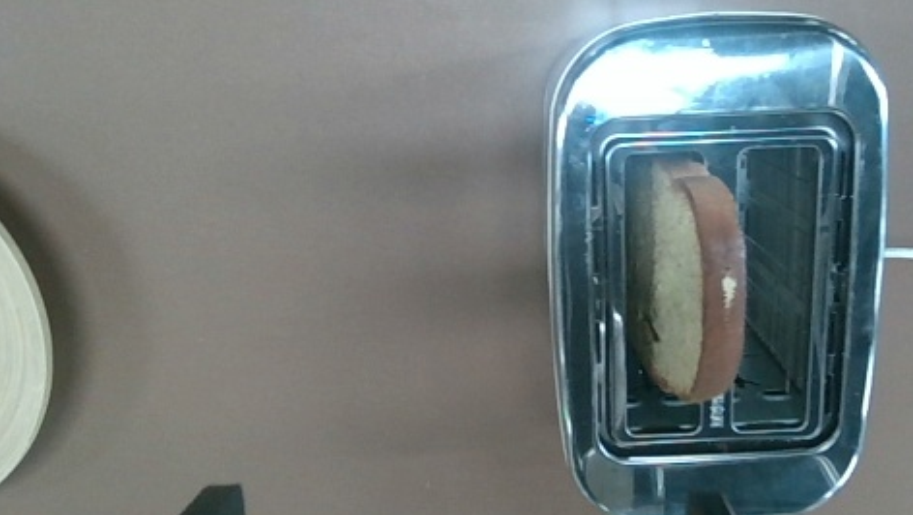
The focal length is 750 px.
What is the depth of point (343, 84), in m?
0.508
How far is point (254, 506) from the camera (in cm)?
58.1
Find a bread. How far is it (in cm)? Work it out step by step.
Position in the image: (683, 233)
Endpoints: (686, 157), (686, 399)
Size in pixels = 399 − 157 = 242 px
Physical size ≈ 10.8 cm
Depth = focal length × physical size / size in pixels = 750 × 10.8 / 242 = 33.5 cm
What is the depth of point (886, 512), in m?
0.579
